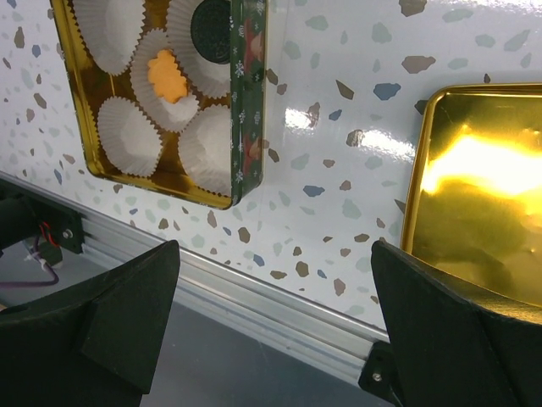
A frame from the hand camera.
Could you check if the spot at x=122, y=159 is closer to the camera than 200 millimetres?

Nope

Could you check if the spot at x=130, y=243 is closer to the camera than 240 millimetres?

Nope

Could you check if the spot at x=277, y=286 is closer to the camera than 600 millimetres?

Yep

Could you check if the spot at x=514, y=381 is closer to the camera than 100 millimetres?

Yep

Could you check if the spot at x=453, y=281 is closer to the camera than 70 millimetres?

Nope

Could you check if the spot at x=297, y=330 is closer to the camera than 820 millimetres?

Yep

